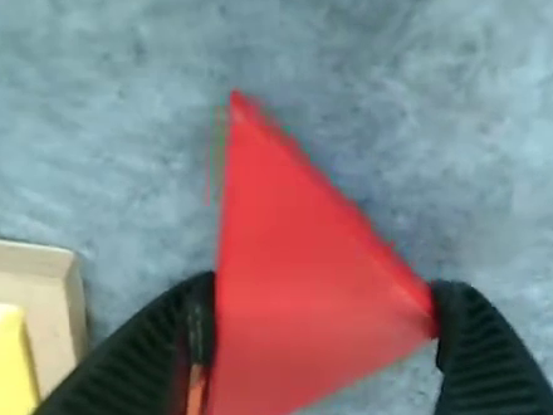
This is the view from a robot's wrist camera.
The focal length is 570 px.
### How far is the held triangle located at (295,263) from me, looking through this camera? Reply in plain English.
10.2cm.

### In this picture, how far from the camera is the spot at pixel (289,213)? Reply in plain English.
9.6cm, roughly.

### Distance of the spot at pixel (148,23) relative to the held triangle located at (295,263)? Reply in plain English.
About 4.7cm apart.

